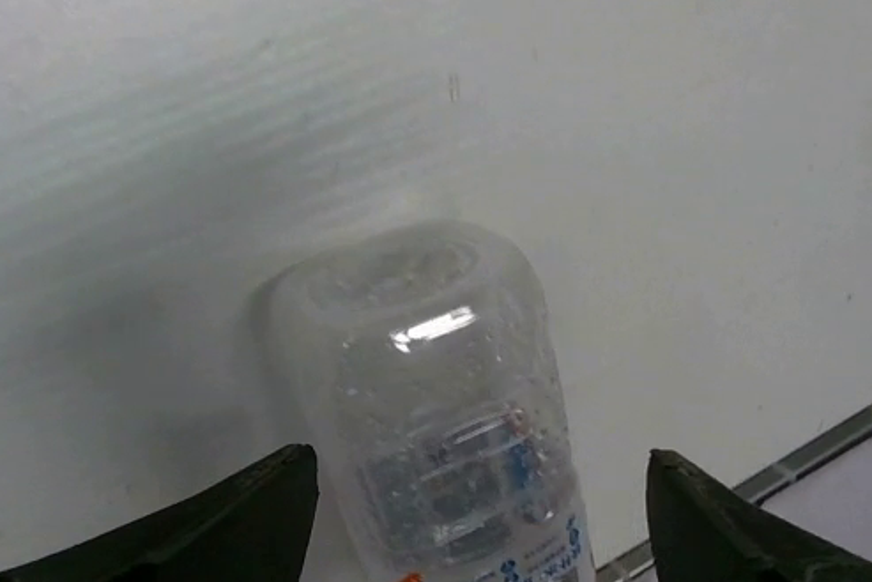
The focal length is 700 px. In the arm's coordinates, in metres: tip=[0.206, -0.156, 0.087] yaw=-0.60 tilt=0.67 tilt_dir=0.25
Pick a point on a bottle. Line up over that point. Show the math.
Bottle: at (428, 381)
Spot straight below the gripper: (458, 441)
Error right in the picture ≈ -0.006 m
Error up in the picture ≈ 0.016 m
Picture right, in the arm's axes = (cos(yaw), sin(yaw)) = (cos(-0.60), sin(-0.60)) = (0.825, -0.565)
Picture up, in the arm's axes = (-sin(yaw), cos(yaw)) = (0.565, 0.825)
Move = error right × picture right + error up × picture up = -0.006 × (0.825, -0.565) + 0.016 × (0.565, 0.825) = (0.004, 0.017) m
Goal = tip + move = (0.206, -0.156) + (0.004, 0.017) = (0.210, -0.139) m
Length of the move = √(0.004² + 0.017²) = 0.017 m
Lined up already (within 0.02 m)? 0.017 < 0.02, so yes
